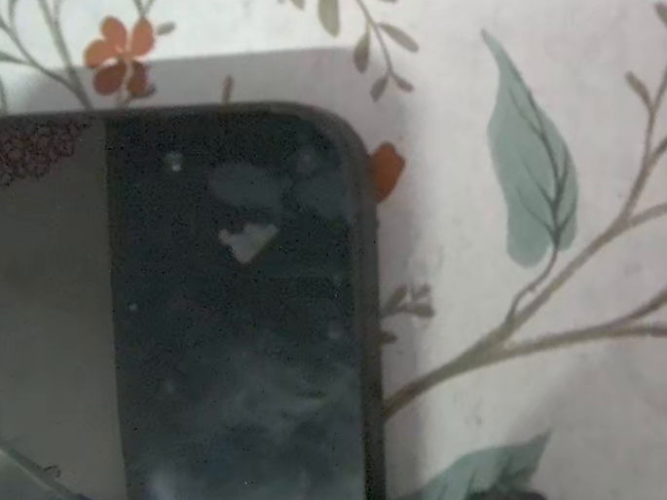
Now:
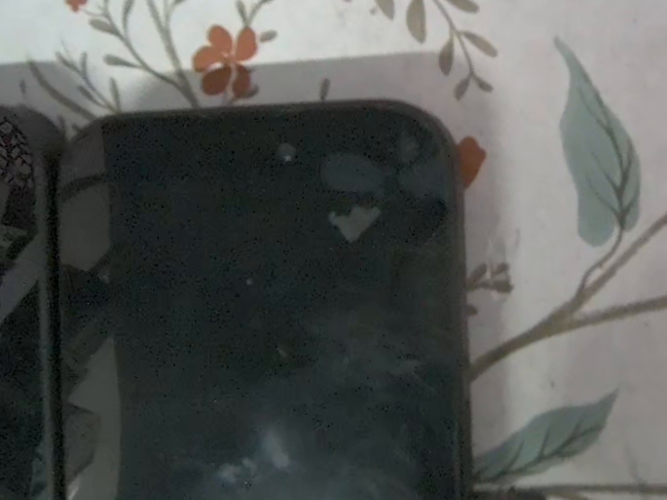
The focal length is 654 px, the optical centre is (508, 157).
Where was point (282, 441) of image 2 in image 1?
[170, 485]
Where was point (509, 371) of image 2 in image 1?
[430, 407]
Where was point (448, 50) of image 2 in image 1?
[364, 44]
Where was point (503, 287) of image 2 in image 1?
[425, 311]
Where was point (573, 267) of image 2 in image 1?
[501, 290]
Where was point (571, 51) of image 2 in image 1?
[500, 45]
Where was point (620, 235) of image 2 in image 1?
[555, 255]
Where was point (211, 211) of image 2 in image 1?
[92, 227]
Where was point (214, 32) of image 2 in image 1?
[108, 24]
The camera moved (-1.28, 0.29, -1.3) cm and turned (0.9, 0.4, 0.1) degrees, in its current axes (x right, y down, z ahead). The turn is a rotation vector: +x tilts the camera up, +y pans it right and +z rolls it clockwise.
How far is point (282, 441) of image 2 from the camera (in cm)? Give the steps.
Match in image 1: (170, 485)
Lens distortion: small, but non-square pixels can throw off triangulation
Depth ≈ 10.7 cm
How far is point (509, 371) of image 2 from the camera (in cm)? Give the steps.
Match in image 1: (430, 407)
Lens distortion: small, but non-square pixels can throw off triangulation
Depth ≈ 11.3 cm
